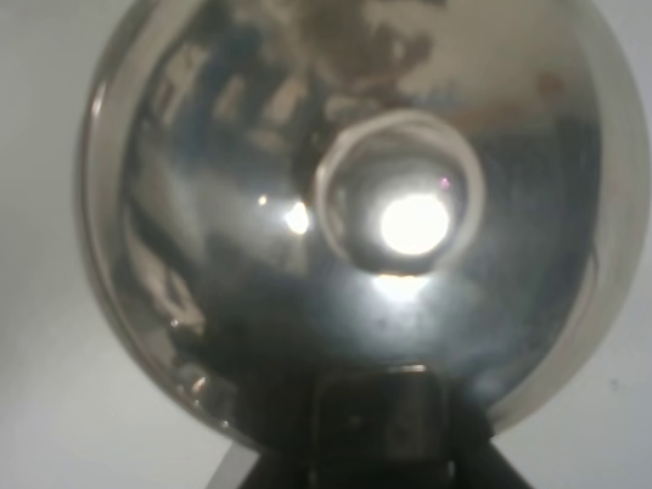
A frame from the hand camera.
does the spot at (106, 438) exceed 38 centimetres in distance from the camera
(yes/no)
No

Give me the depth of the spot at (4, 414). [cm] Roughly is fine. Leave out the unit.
25

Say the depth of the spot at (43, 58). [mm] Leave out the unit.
187

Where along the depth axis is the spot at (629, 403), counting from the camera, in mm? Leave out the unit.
302

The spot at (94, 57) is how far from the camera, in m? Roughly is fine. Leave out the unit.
0.20

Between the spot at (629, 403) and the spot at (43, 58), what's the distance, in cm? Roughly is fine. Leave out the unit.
25

